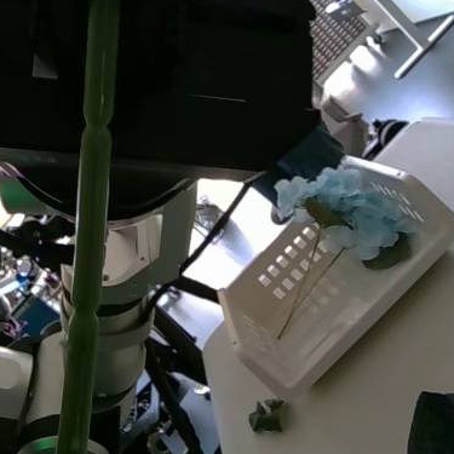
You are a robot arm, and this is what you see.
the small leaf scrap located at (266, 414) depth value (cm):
71
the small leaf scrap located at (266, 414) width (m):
0.04
